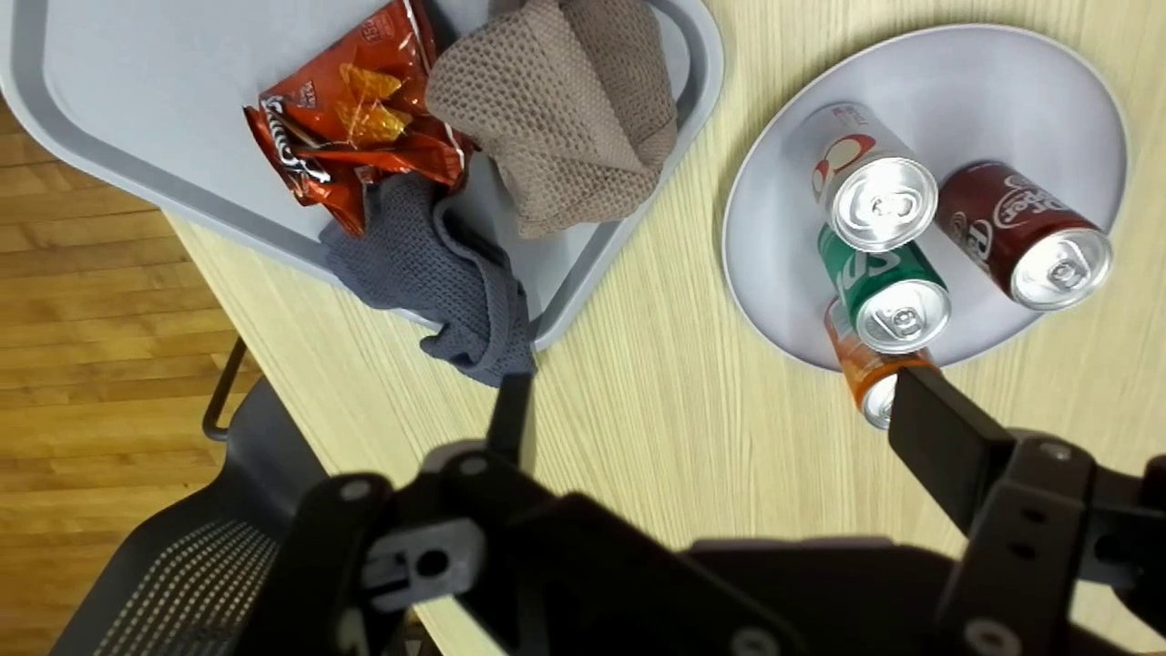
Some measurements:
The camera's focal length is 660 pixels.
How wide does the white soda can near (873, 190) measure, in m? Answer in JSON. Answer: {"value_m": 0.056}
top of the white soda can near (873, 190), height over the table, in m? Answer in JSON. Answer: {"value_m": 0.110}
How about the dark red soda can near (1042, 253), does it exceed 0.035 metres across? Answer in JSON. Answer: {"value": true}
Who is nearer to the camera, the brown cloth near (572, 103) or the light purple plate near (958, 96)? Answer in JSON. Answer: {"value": "brown cloth"}
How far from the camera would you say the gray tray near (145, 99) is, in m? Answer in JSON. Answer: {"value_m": 0.450}
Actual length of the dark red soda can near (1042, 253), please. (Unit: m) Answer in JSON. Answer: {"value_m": 0.112}
